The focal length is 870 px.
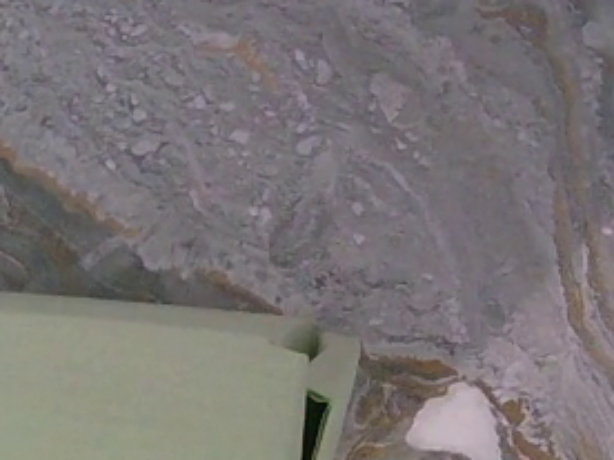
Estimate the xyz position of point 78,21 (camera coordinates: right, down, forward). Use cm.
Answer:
(-5.4, -5.0, 20.8)

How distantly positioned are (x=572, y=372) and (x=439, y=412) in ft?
0.099

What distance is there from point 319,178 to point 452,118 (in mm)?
32

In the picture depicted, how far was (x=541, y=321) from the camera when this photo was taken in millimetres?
192

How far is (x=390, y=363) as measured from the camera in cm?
19.5

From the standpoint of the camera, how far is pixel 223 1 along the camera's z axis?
20.4 centimetres

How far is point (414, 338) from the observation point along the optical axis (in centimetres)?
19.5

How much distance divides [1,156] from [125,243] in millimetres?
38

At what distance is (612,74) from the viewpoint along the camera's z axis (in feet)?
0.636

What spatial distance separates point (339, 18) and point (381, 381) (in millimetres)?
83

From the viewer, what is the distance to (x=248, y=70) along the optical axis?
0.666 feet

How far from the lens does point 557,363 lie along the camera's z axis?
0.192 meters

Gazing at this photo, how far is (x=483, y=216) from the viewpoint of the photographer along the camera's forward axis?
195mm

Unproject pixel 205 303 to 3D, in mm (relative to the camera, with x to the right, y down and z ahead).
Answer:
(-24, 17, 201)

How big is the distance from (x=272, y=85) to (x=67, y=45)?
0.166ft

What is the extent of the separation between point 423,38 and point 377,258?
0.165 ft

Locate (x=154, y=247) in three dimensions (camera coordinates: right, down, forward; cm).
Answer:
(-3.6, 0.4, 20.3)

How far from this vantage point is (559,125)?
0.195m
